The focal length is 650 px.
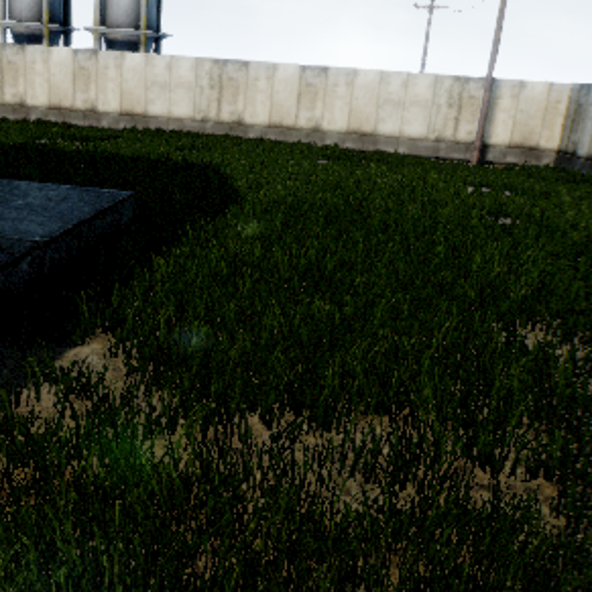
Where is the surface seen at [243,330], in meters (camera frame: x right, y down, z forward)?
(-0.63, 0.37, 7.22)

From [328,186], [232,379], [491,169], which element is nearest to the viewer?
[232,379]

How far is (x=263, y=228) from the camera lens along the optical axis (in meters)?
12.3

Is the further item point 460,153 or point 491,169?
point 460,153

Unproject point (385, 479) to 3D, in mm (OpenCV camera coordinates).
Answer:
(657, 1404, 5203)

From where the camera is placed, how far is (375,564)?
13.6 ft

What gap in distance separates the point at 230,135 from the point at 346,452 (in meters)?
26.8

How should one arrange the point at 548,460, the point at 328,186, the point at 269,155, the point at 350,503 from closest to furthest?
1. the point at 350,503
2. the point at 548,460
3. the point at 328,186
4. the point at 269,155

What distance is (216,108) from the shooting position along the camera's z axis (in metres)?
30.6

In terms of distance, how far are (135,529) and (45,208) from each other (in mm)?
7833

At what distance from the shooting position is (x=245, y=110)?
30614 millimetres

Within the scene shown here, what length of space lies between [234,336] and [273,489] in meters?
2.53

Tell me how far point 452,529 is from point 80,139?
78.6 feet

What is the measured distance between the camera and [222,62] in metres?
30.0

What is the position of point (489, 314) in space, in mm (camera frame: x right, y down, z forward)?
(2346, 204, 8448)

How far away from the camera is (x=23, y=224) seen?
913 cm

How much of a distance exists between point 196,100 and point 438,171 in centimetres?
1262

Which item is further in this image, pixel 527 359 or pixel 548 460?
pixel 527 359

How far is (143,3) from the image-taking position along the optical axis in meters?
34.8

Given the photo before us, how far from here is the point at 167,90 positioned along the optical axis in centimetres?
3044

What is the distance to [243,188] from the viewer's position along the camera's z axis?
607 inches

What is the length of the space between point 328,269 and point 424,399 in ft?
12.8

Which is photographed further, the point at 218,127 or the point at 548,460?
the point at 218,127
